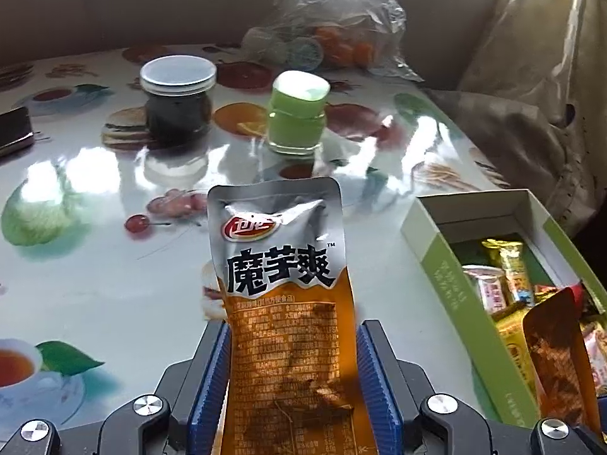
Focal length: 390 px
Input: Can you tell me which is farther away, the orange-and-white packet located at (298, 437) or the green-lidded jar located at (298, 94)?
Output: The green-lidded jar
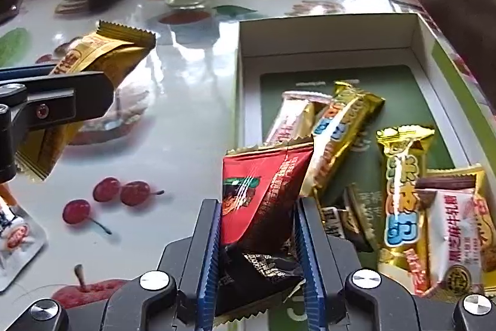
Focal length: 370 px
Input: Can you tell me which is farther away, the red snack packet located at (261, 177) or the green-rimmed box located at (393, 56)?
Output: The green-rimmed box
